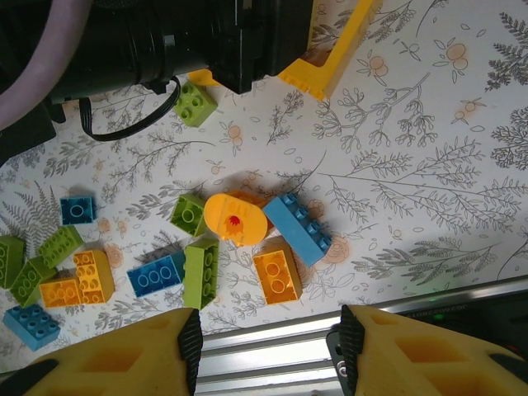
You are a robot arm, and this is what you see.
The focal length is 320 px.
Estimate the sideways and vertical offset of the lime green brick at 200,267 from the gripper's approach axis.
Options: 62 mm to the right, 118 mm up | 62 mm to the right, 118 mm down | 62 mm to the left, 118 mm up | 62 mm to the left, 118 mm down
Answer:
62 mm to the left, 118 mm down
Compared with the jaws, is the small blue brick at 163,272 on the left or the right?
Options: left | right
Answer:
left
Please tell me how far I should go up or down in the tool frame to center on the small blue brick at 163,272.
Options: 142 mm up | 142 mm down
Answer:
142 mm down
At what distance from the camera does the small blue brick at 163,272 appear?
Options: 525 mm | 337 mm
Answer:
337 mm
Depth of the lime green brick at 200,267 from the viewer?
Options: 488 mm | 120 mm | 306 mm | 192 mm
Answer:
306 mm
